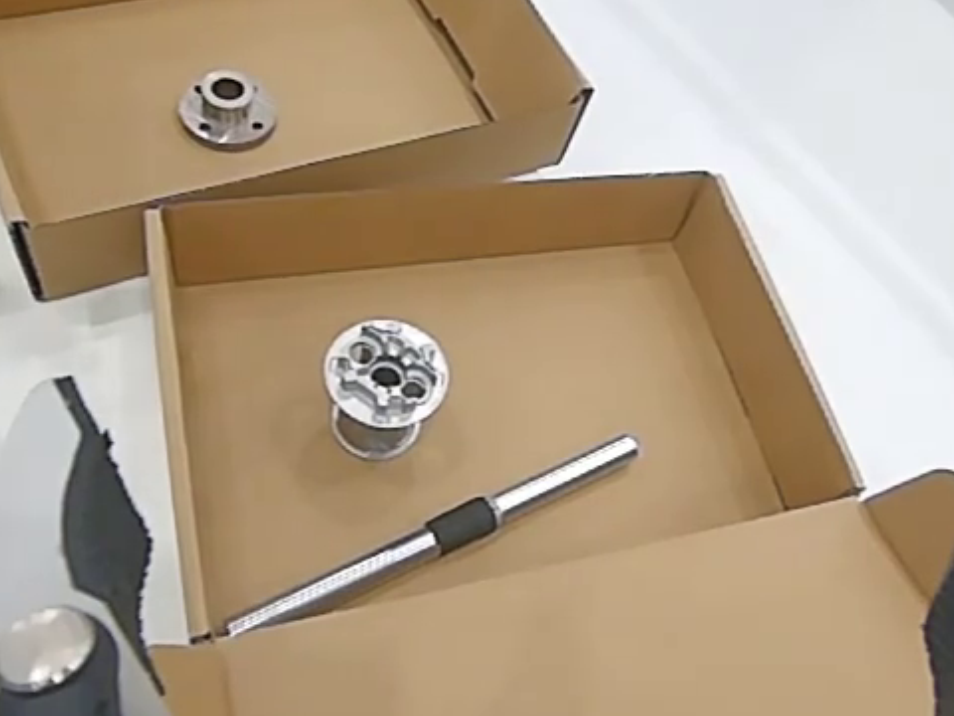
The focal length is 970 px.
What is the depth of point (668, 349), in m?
0.554
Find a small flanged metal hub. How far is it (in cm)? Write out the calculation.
Pixel: (380, 366)
Endpoints: (329, 397), (447, 378)
Apparent size = √((447 − 329)² + (397 − 378)²) = 120 px
Physical size ≈ 5.4 cm
Depth = focal length × physical size / apparent size = 970 × 5.4 / 120 = 43.6 cm
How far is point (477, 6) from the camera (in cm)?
60.9
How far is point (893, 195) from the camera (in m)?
1.287
